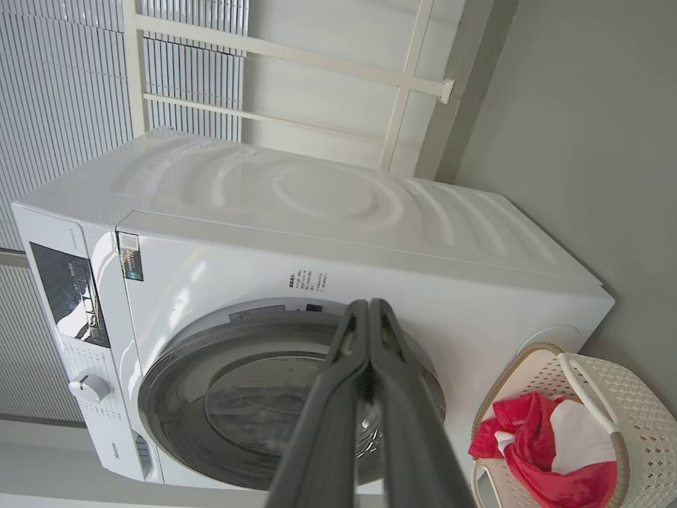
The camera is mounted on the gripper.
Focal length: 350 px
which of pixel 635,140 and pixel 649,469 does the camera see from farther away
Pixel 635,140

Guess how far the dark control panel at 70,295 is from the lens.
492mm

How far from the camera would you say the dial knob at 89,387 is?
555mm

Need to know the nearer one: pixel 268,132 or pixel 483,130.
Pixel 483,130

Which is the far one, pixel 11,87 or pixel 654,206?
Pixel 11,87

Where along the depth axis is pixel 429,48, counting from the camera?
1322mm

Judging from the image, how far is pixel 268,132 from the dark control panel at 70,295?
1053mm

